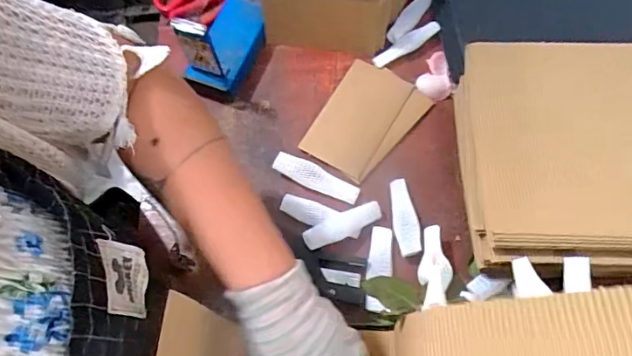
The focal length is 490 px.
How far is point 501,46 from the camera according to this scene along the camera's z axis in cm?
51.8

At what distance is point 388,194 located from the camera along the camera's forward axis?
0.531 meters

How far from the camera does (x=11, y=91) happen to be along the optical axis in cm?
26.5

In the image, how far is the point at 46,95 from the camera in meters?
0.285

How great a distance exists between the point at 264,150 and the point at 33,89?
12.09 inches

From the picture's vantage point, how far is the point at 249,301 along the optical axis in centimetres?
33.5

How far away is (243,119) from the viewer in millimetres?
580

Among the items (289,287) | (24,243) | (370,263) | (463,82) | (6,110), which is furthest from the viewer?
(463,82)

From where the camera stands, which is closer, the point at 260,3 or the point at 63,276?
the point at 63,276

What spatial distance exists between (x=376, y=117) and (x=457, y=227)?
0.510ft

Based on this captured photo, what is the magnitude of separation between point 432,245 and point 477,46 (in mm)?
217

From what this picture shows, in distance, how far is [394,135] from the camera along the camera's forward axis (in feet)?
1.851

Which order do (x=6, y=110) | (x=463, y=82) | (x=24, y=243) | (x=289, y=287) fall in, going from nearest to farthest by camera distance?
(x=24, y=243) → (x=6, y=110) → (x=289, y=287) → (x=463, y=82)

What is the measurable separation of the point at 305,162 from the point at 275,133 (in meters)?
0.055

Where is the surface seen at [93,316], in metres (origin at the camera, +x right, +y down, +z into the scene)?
(-0.111, 0.069, 0.244)

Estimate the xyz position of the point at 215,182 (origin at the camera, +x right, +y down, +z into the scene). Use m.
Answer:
(-0.073, 0.003, 0.352)

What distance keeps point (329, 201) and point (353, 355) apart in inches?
8.01

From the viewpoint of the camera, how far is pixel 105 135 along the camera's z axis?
13.71 inches

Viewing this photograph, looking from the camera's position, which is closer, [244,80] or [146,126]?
[146,126]

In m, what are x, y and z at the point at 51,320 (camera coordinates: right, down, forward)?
(-0.126, 0.068, 0.231)

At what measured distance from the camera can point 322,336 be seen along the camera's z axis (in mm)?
339

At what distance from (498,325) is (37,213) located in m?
0.248

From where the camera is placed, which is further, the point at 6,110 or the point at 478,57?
the point at 478,57
